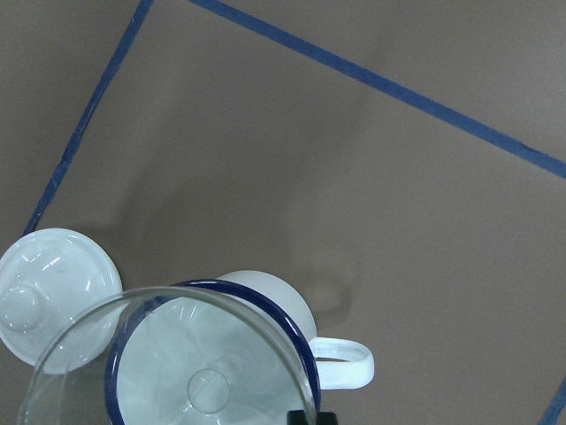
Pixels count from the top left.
**Camera distance of the cup located at (283, 297)? Measure in m.**
0.283

**Distance of the spot at pixel (356, 253) from the lens? Measure in m.**
0.297

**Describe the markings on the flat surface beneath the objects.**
The surface is marked with straight blue lines.

**camera to the spot at pixel (401, 16) distance pls
Measure in m.**
0.296

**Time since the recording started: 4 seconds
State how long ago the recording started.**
The recording started 4 seconds ago.

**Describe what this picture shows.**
A close view from above shows a clear, round-rimmed object in front of white dishware, including a piece with a dark blue rim and one with a handle, on a grey-brown surface marked with blue lines.

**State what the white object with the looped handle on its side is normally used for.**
Holding drinks

